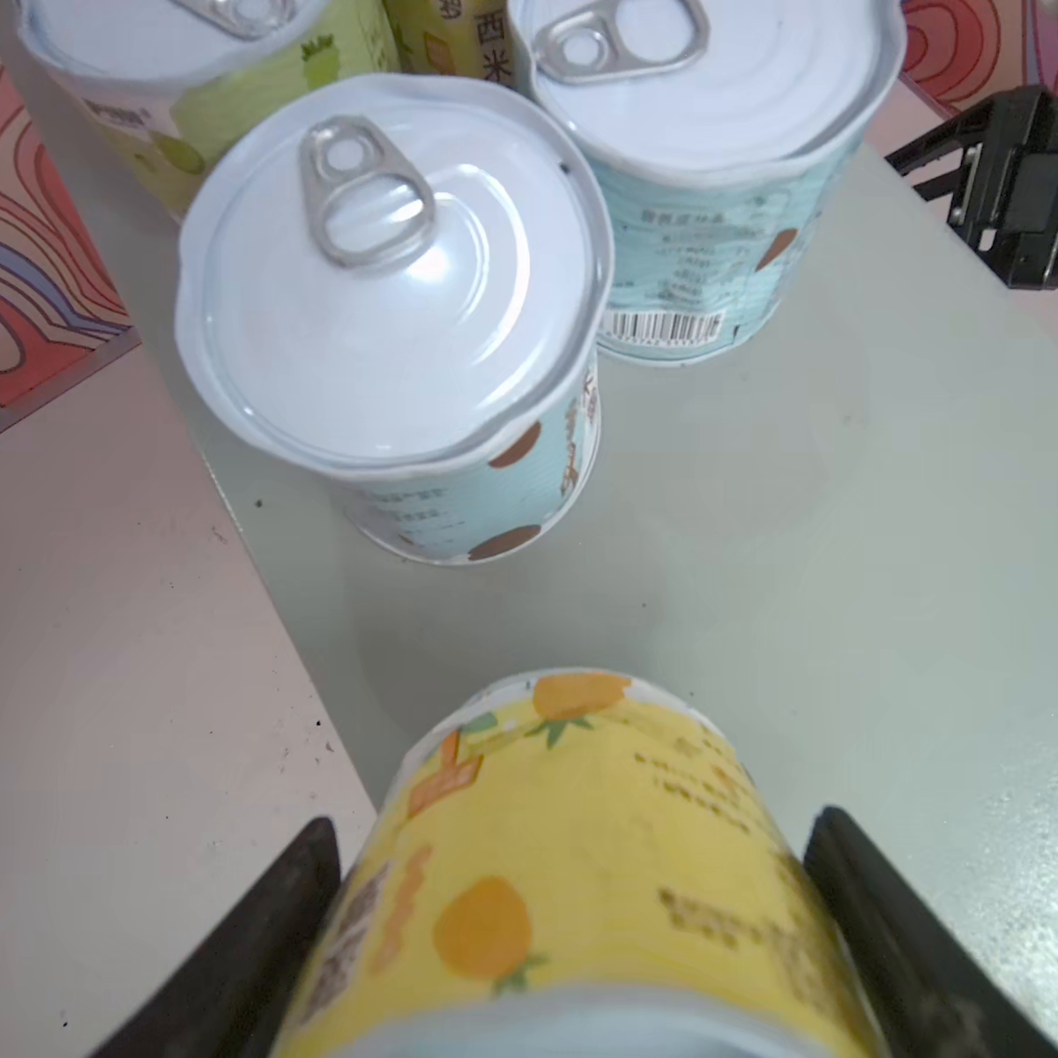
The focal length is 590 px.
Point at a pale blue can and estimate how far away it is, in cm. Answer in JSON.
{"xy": [393, 302], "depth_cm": 10.1}
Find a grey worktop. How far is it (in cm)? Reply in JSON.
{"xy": [898, 596], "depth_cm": 14.6}
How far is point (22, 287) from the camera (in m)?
0.516
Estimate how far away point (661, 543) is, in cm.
15.1
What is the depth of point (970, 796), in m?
0.134
